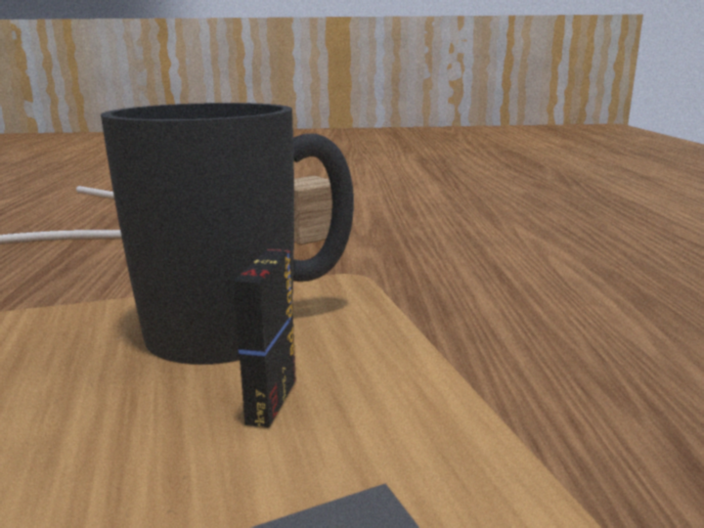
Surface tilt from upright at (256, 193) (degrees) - 2 deg
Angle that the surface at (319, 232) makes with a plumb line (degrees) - 0 deg
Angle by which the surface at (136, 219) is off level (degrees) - 88 deg
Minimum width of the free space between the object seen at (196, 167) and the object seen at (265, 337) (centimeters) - 1.8 centimeters
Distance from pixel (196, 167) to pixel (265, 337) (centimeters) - 6.6 centimeters
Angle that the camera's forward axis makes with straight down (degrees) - 71 deg
